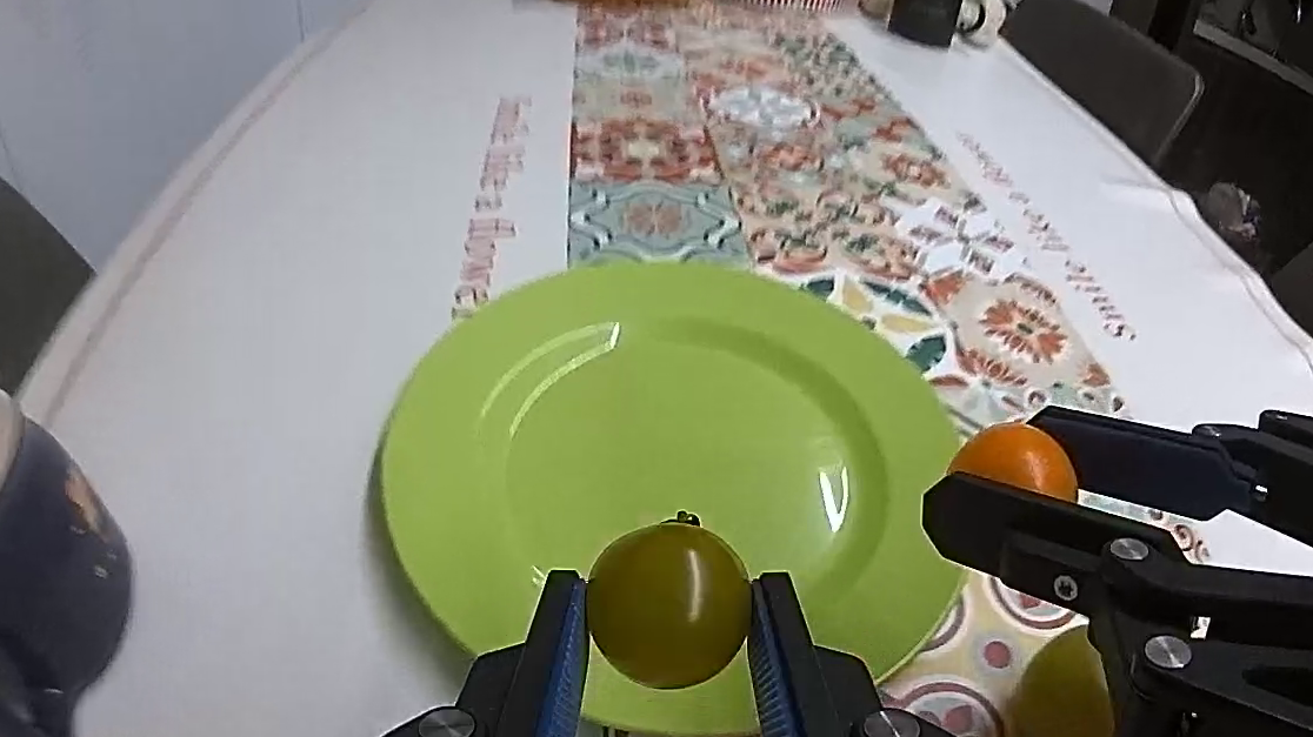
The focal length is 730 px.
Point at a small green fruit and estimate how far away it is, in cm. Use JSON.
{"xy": [671, 605], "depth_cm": 11.0}
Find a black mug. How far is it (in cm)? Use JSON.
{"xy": [926, 0], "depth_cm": 72.8}
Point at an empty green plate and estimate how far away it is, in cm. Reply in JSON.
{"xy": [665, 423], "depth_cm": 28.7}
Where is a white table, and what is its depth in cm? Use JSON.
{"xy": [300, 270], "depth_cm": 34.8}
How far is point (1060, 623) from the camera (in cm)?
24.0
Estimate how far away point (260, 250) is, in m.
0.359
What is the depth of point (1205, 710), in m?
0.062
